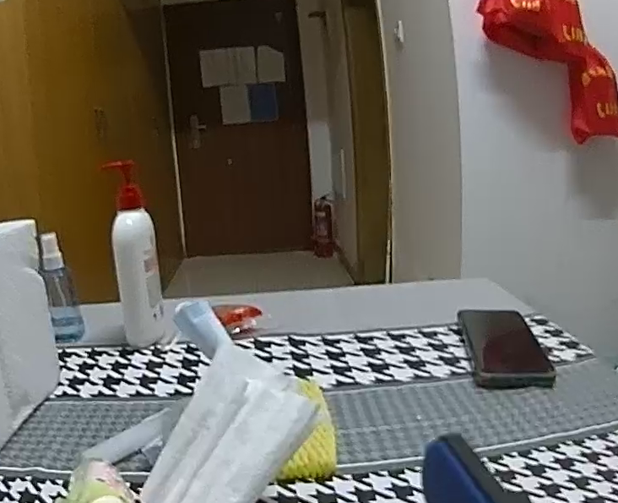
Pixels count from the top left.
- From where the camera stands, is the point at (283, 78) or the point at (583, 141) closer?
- the point at (583, 141)
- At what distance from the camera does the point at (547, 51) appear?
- 4.3 ft
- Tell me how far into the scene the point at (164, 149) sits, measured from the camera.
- 11.7 ft
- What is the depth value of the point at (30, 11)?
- 4.5 ft
